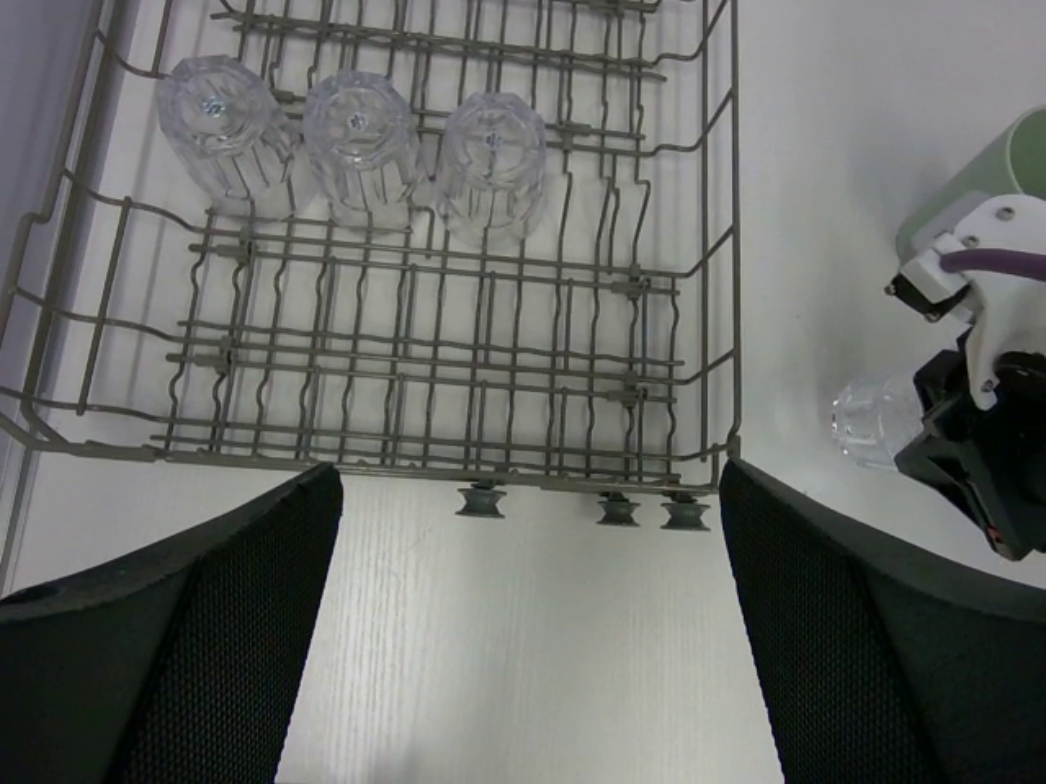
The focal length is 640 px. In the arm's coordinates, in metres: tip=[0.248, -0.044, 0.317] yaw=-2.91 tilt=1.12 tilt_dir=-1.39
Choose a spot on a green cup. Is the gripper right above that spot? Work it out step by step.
Green cup: pixel (1007, 170)
Spot straight below the gripper: (491, 519)
Gap right in the image ≈ 0.316 m
Gap up in the image ≈ 0.209 m
Image right, in the arm's axes = (cos(yaw), sin(yaw)) = (cos(-2.91), sin(-2.91)) = (-0.973, -0.230)
Image up, in the arm's axes = (-sin(yaw), cos(yaw)) = (0.230, -0.973)
Move = gap right × image right + gap up × image up = 0.316 × (-0.973, -0.230) + 0.209 × (0.230, -0.973) = (-0.259, -0.276) m
New position = tip + move = (0.248, -0.044) + (-0.259, -0.276) = (-0.011, -0.320) m
Length of the move = √((-0.259)² + (-0.276)²) = 0.378 m
Lined up (within 0.02 m)? 0.378 ≥ 0.02, so no
